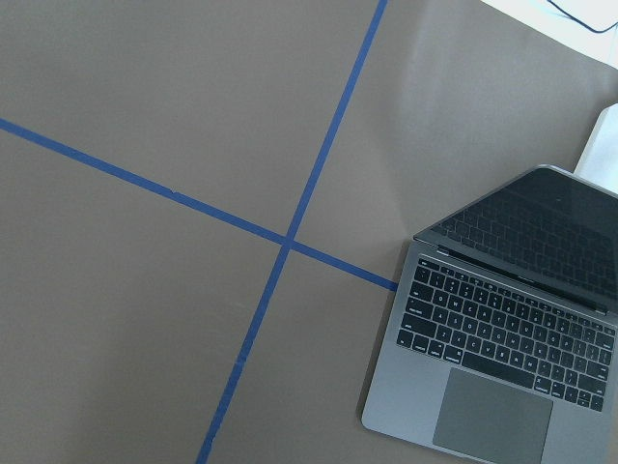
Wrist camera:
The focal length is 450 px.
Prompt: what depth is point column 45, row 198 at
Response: 456 mm

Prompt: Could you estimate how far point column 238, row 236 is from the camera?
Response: 488 mm

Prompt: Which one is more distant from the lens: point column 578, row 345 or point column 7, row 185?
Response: Point column 578, row 345

